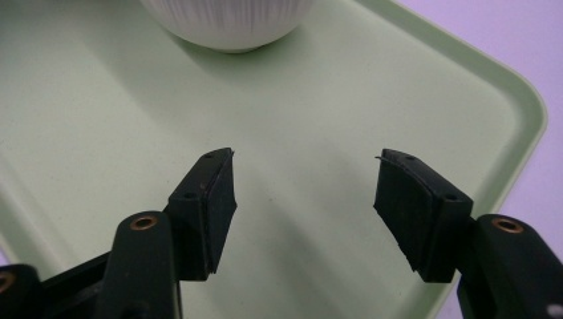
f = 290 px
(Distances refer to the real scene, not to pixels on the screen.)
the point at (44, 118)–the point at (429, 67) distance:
25 cm
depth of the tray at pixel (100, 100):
17 cm
